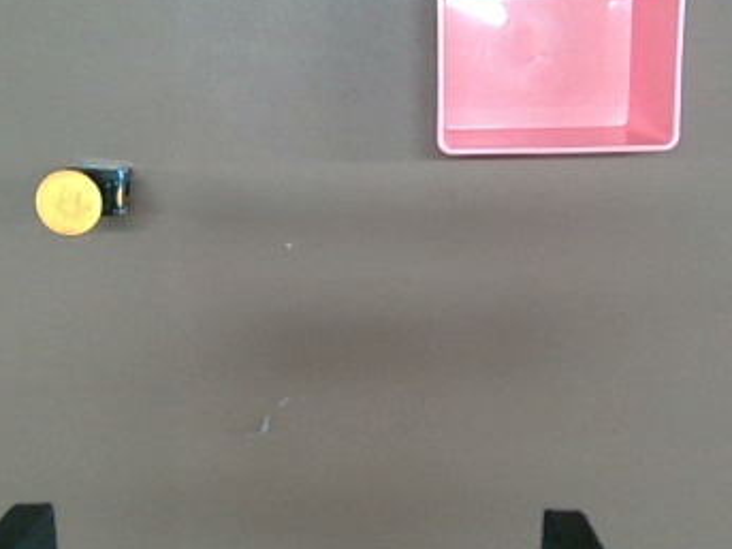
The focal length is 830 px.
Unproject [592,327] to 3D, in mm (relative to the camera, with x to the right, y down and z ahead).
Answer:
(160, 37, 589)

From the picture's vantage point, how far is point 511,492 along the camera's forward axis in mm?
618

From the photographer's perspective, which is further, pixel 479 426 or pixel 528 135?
pixel 479 426

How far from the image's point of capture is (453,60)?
54.1 centimetres

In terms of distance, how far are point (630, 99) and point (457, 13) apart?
129mm

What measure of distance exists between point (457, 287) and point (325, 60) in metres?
0.18

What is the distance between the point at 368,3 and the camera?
0.53 m

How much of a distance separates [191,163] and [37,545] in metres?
0.44

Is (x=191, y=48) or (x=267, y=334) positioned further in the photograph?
(x=267, y=334)

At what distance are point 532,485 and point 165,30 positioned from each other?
0.41m

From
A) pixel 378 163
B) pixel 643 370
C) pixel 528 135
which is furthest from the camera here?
pixel 643 370

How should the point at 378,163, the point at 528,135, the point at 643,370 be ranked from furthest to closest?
the point at 643,370 > the point at 378,163 > the point at 528,135

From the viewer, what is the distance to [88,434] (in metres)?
0.60

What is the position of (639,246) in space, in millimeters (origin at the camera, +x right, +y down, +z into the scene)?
(190, -20, 575)

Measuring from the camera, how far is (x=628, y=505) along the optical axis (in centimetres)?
62.2

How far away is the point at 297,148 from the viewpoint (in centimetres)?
55.6

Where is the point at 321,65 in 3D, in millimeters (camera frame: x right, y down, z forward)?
(-30, -139, 543)

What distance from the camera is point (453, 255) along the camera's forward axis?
575mm

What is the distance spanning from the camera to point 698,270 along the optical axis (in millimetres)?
580

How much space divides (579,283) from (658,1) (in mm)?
195

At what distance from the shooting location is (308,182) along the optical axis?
56.2cm

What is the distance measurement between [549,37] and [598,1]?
0.128 ft
